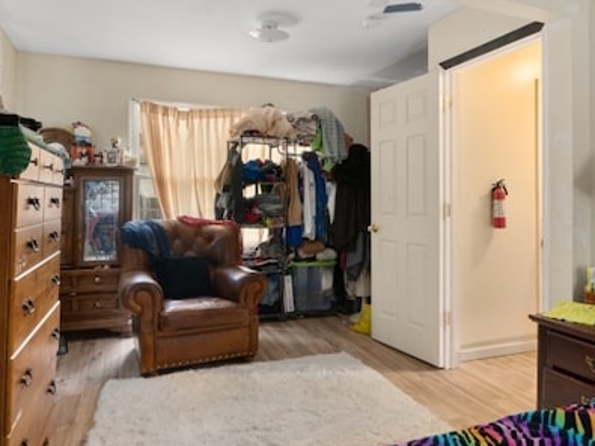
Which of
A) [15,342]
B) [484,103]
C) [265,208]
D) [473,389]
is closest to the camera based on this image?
[15,342]

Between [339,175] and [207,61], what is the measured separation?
5.52 feet

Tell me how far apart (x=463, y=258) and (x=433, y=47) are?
1614mm

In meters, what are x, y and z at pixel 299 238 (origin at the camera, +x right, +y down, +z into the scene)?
(0.02, 0.15, 4.28)

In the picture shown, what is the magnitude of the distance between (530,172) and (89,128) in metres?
3.88

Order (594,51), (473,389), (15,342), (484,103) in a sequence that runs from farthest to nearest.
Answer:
(484,103)
(473,389)
(594,51)
(15,342)

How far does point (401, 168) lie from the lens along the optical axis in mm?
3411

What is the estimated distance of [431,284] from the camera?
122 inches

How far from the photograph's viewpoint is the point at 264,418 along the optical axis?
2281mm

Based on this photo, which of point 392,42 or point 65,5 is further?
point 392,42

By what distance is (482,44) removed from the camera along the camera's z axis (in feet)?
9.13

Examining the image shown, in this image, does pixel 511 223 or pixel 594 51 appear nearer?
pixel 594 51

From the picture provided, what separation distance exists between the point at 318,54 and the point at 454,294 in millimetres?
2428

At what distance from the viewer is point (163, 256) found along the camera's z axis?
11.3 ft

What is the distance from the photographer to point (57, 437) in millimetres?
2155

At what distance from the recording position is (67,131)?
3.96 meters

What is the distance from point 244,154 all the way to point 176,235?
4.34 ft

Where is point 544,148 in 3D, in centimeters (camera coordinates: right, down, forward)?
(131, -40, 227)

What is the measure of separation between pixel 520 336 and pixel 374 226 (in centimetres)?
143

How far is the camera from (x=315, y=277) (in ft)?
14.6

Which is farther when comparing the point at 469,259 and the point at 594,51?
the point at 469,259

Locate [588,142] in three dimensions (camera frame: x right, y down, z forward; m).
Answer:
(1.49, -0.41, 2.19)

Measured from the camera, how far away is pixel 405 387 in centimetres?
271
